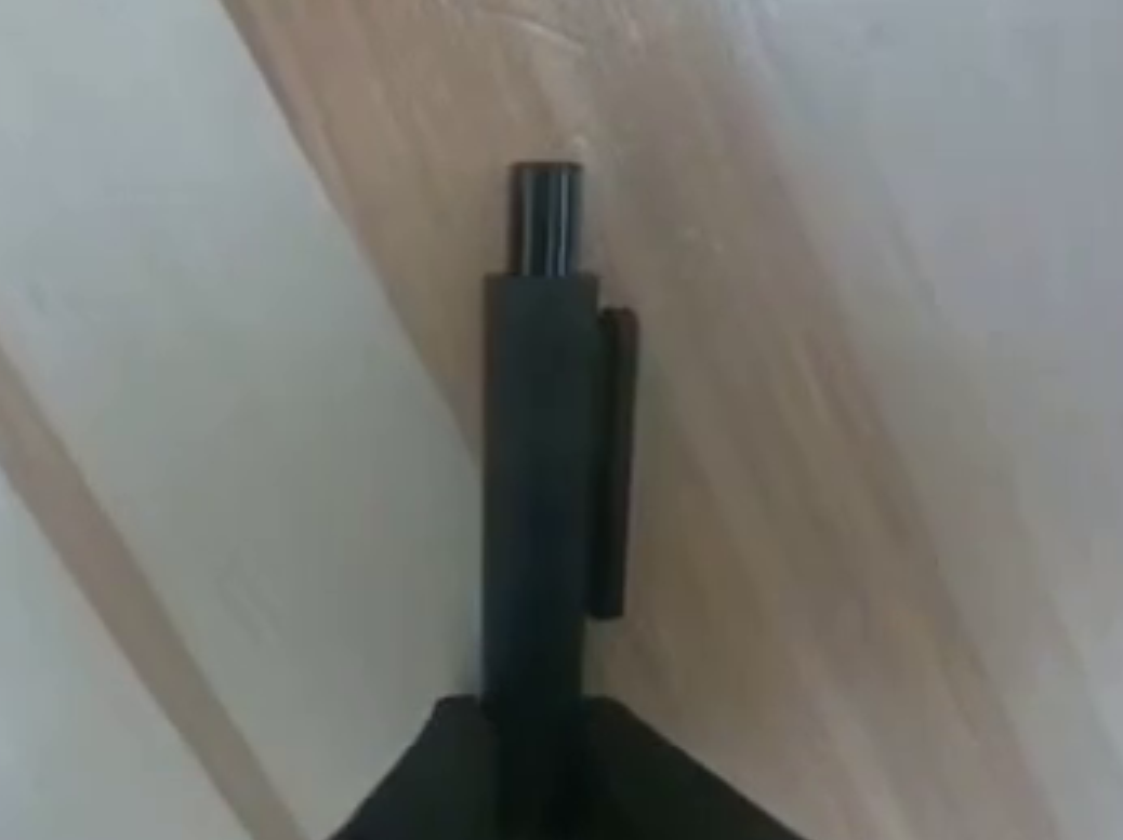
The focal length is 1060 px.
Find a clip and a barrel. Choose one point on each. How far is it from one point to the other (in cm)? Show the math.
Clip: at (611, 455), depth ~ 9.6 cm
Barrel: at (514, 698), depth ~ 10.0 cm
Difference in the image plane ~ 2.4 cm
Depth difference = 10.0 - 9.6 = 0.4 cm
Straight-line distance = sqrt(difference in the image plane**2 + depth difference**2) = sqrt(2.4**2 + 0.4**2) = 2.4 cm
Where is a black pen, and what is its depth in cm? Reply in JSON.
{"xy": [543, 455], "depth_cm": 9.4}
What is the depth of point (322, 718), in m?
0.110
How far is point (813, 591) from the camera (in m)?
0.100
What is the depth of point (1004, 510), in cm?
9.5
